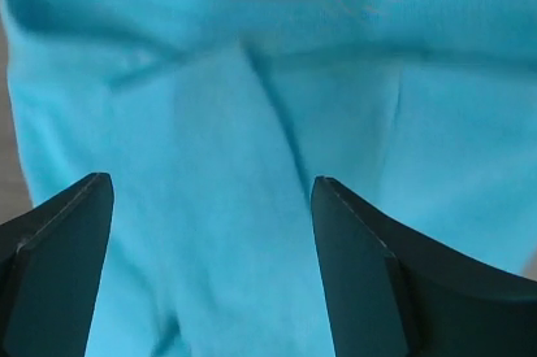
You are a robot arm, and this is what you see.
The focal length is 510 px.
0.7 inches forward along the gripper axis — would that still leave it short of the blue cloth at column 457, row 87? Write 1 for yes and 0 for no.
1
Estimate the left/right move needed to align the gripper with the blue cloth at column 457, row 87. In inches, please.
Right 3.3 inches
